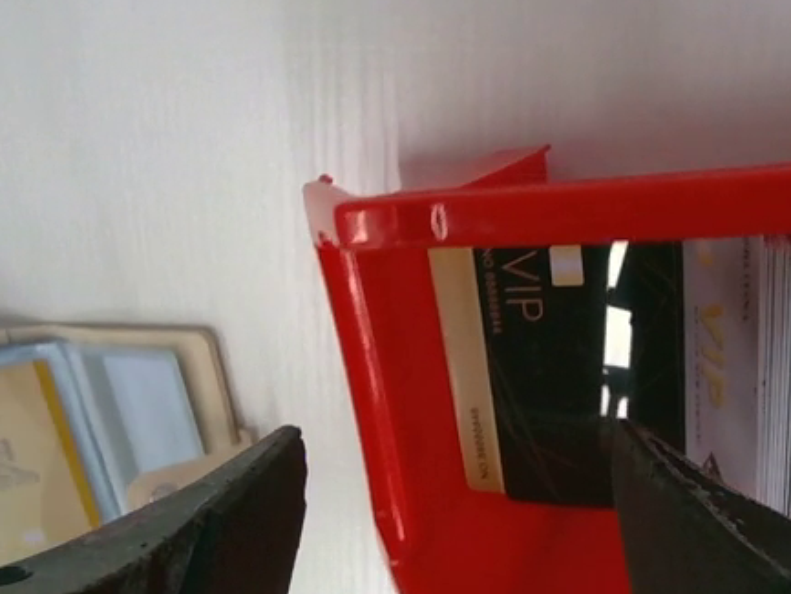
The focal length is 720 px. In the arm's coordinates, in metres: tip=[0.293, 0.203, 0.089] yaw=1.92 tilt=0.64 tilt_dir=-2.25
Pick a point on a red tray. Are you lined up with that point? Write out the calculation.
Red tray: at (512, 591)
Going straight down, the gripper lands at: (543, 343)
Offset right in the image: about 0.002 m
Offset up in the image: about -0.061 m
Image right, in the arm's axes = (cos(yaw), sin(yaw)) = (cos(1.92), sin(1.92)) = (-0.342, 0.940)
Image up, in the arm's axes = (-sin(yaw), cos(yaw)) = (-0.940, -0.342)
Move = offset right * image right + offset up * image up = 0.002 * (-0.342, 0.940) + (-0.061) * (-0.940, -0.342) = (0.057, 0.023) m
Target = tip + move = (0.293, 0.203) + (0.057, 0.023) = (0.350, 0.226) m
Length of the move = sqrt(0.057^2 + 0.023^2) = 0.061 m
Lined up (within 0.02 m)? 0.061 >= 0.02, so no
